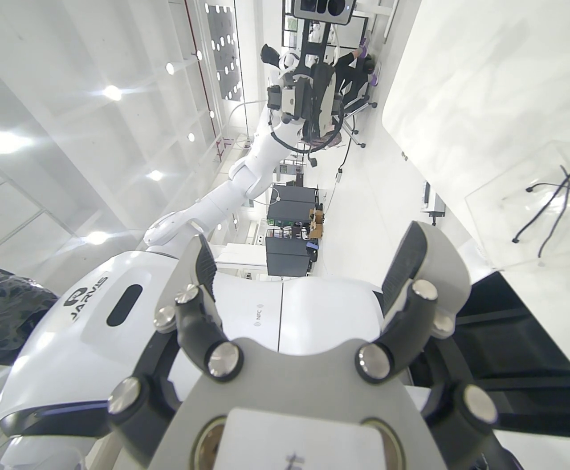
Prompt: Tell me the distance from the viewpoint to the spot at pixel (454, 376). (Unit: meters) Just the number.
Response: 0.06

Prompt: Let me know whether the spot at pixel (422, 399) is farther from the camera than 0.3 meters.
Response: yes

Prompt: Give me the depth of the spot at pixel (147, 30). (Unit: meters) Just the number.
Response: 4.24

Prompt: How far off is the spot at pixel (410, 201) from whoever took this picture, in meters? Just the number.
Response: 1.55

Prompt: how far away is the spot at pixel (319, 234) from the camera in this shot
(Unit: meters) Just the number.
Response: 4.94

Prompt: What's the as-the-crow-flies distance from the spot at pixel (422, 399) to the spot at pixel (410, 201), in meters? Just the number.
Response: 1.41

Prompt: Is the spot at pixel (347, 172) or the spot at pixel (383, 62) the nearer one?
Response: spot at pixel (383, 62)

Prompt: Can you measure the spot at pixel (454, 376) to the spot at pixel (319, 234), in meters? Just the number.
Response: 4.91

